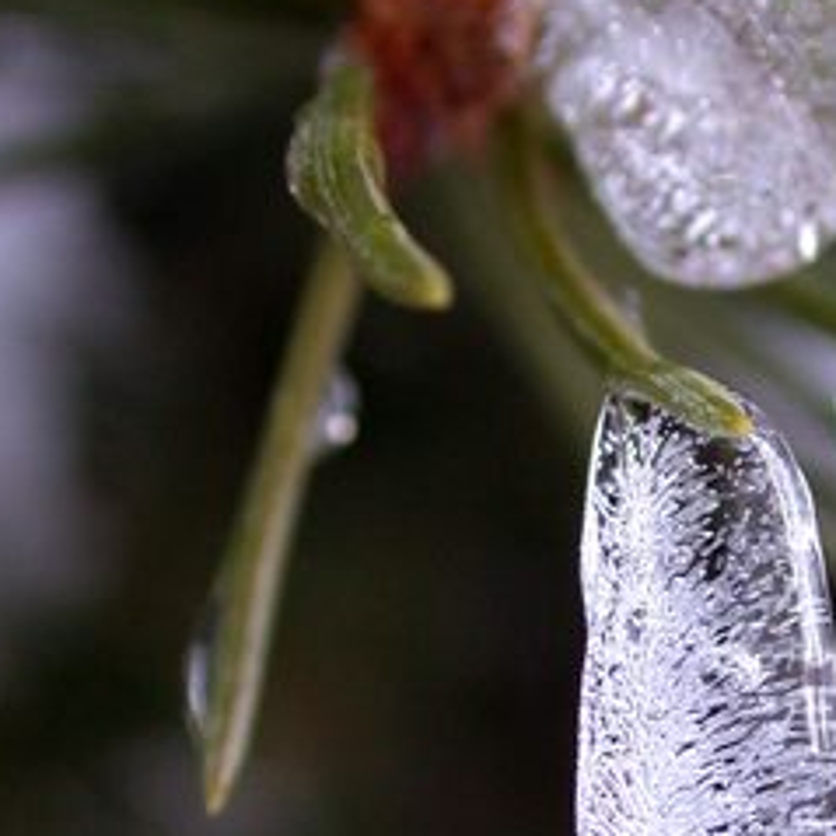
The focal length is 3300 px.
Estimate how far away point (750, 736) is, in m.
0.086
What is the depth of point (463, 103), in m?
0.106
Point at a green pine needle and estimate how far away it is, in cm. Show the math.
Pixel: (264, 529)
Edges: (208, 809), (341, 250)
Apparent size = √((341 - 208)² + (809 - 250)²) = 575 px
True size ≈ 1.7 cm
Distance from the camera = focal length × true size / apparent size = 3300 × 1.7 / 575 = 9.8 cm
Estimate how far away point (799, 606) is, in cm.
8.5
